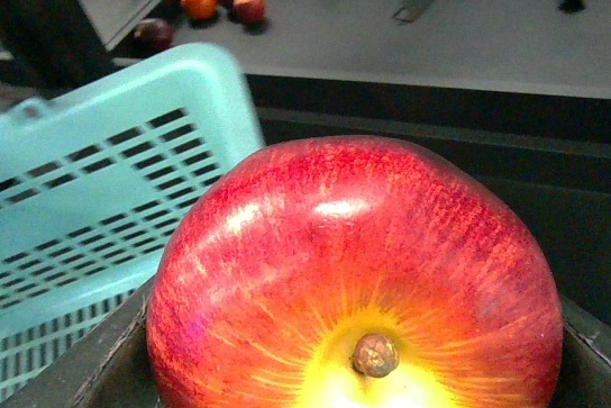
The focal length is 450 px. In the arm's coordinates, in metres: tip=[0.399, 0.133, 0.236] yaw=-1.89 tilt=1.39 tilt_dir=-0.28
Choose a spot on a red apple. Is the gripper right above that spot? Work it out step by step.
Red apple: pixel (353, 298)
Where the gripper would land: (343, 290)
Offset right in the picture ≈ 0.003 m
Offset up in the picture ≈ -0.023 m
Picture right, in the arm's axes = (cos(yaw), sin(yaw)) = (cos(-1.89), sin(-1.89)) = (-0.314, -0.949)
Picture up, in the arm's axes = (-sin(yaw), cos(yaw)) = (0.949, -0.314)
Move = offset right × picture right + offset up × picture up = 0.003 × (-0.314, -0.949) + (-0.023) × (0.949, -0.314) = (-0.023, 0.004) m
Goal = tip + move = (0.399, 0.133) + (-0.023, 0.004) = (0.376, 0.137) m
Distance to move = √((-0.023)² + 0.004²) = 0.023 m
Lined up (within 0.02 m)? 0.023 ≥ 0.02, so no
